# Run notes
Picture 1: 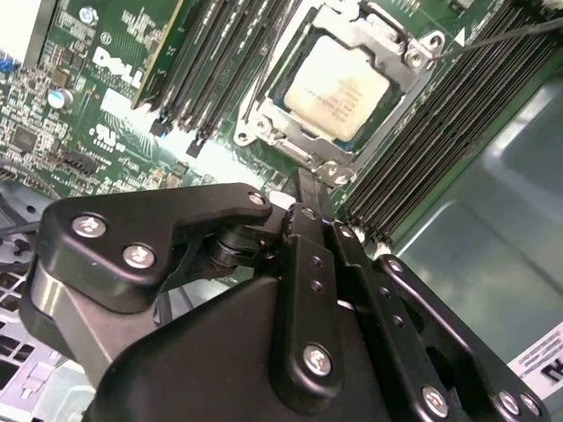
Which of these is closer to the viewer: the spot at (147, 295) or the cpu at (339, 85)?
The spot at (147, 295).

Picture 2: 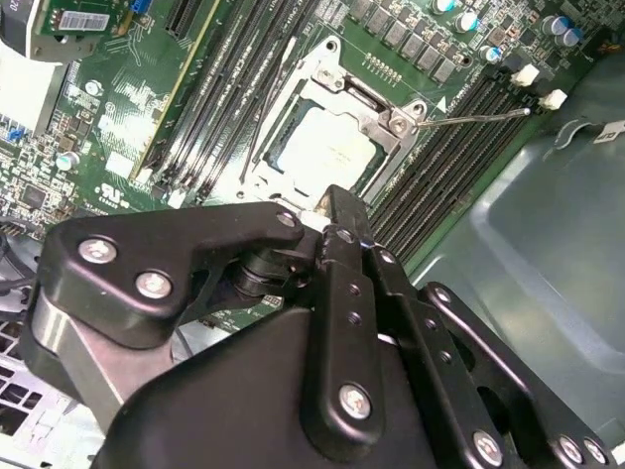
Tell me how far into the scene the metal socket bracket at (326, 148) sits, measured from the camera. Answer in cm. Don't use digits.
Twenty-one centimetres.

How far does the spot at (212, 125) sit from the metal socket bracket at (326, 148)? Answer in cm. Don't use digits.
Six centimetres.

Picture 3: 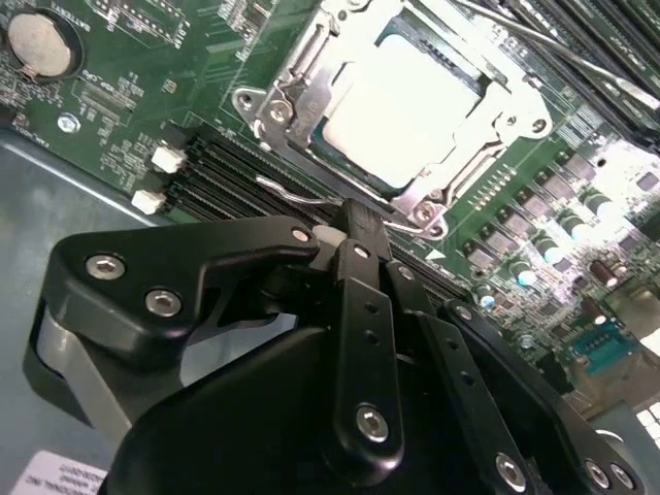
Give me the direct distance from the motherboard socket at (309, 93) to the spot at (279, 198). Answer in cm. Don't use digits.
Five centimetres.

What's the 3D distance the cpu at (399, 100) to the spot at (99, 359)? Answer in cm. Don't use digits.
Twelve centimetres.

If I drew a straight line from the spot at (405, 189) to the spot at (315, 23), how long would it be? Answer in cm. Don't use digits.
Seven centimetres.

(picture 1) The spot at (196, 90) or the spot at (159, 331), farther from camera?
The spot at (196, 90).

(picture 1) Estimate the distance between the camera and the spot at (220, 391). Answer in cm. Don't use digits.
Six centimetres.

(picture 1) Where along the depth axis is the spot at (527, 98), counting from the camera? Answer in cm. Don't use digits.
Nineteen centimetres.

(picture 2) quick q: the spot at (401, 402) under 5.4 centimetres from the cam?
No.

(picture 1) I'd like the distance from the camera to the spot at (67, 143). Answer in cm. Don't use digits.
Twenty centimetres.

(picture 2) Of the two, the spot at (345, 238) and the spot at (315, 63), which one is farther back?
The spot at (315, 63).

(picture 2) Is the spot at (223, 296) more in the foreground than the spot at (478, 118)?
Yes.

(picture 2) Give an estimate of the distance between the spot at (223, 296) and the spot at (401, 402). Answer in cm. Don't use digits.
Five centimetres.

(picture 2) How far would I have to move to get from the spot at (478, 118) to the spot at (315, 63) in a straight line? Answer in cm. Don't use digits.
Nine centimetres.

